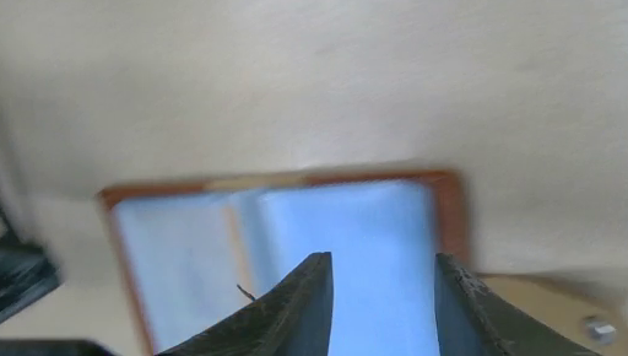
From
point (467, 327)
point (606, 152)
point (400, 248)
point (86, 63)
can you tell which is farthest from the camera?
point (86, 63)

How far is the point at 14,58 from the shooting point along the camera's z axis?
247 millimetres

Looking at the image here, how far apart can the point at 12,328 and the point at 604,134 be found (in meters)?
0.310

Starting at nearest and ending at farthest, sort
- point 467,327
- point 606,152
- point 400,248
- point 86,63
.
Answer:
point 467,327 → point 606,152 → point 400,248 → point 86,63

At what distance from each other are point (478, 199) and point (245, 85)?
0.095 metres

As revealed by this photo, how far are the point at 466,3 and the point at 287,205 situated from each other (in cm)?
9.7

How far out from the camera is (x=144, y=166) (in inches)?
9.27

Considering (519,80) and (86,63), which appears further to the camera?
(86,63)

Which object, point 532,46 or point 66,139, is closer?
point 532,46

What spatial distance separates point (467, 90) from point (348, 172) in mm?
53

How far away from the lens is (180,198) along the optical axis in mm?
229

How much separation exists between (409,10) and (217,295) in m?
0.139

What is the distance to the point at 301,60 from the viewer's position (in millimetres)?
190

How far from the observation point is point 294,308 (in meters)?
0.100

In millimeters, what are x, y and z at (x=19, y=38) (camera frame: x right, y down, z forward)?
(-123, -59, 242)

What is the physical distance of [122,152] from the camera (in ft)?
0.782

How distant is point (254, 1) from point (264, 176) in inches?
2.54

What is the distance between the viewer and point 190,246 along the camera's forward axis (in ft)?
0.754

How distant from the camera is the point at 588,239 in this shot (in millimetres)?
166

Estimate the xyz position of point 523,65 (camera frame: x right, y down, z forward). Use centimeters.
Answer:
(6.5, -3.5, 15.9)

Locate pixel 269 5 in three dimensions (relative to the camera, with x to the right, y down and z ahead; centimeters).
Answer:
(-1.5, -6.0, 18.9)

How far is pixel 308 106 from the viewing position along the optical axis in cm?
19.5

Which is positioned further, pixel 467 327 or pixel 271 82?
pixel 271 82
